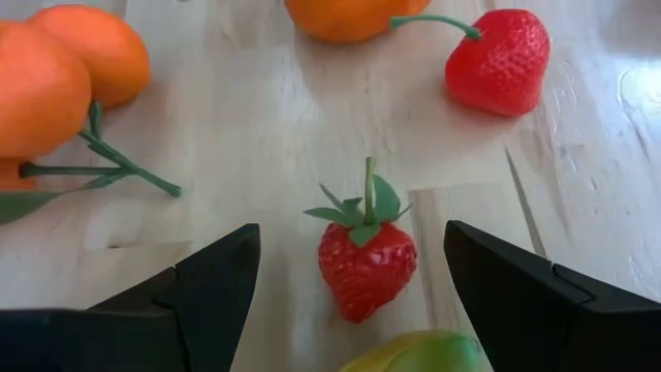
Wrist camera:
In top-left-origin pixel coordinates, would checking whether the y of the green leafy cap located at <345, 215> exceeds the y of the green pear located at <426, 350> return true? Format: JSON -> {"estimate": "no"}
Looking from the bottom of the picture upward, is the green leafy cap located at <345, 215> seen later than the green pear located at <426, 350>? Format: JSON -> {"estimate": "yes"}
